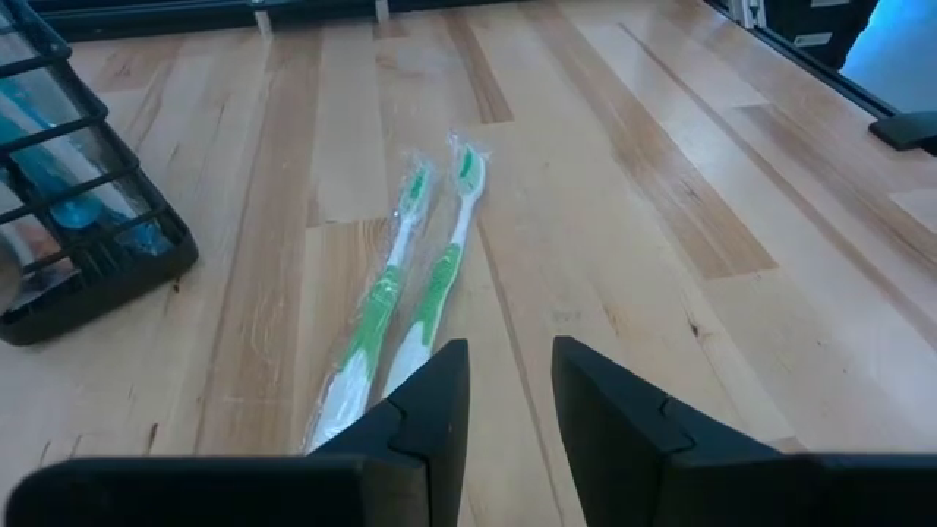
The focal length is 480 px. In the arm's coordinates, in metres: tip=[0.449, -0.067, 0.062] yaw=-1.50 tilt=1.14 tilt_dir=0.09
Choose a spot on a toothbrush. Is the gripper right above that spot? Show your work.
Toothbrush: pixel (415, 352)
Where the gripper would land: (509, 473)
Error right in the picture ≈ -0.034 m
Error up in the picture ≈ 0.042 m
Picture right, in the arm's axes = (cos(yaw), sin(yaw)) = (cos(-1.50), sin(-1.50)) = (0.071, -0.997)
Picture up, in the arm's axes = (-sin(yaw), cos(yaw)) = (0.997, 0.071)
Move = error right × picture right + error up × picture up = -0.034 × (0.071, -0.997) + 0.042 × (0.997, 0.071) = (0.039, 0.037) m
Goal = tip + move = (0.449, -0.067) + (0.039, 0.037) = (0.488, -0.030) m
Distance to move = √(0.039² + 0.037²) = 0.054 m
Lined up (within 0.02 m)? 0.054 ≥ 0.02, so no
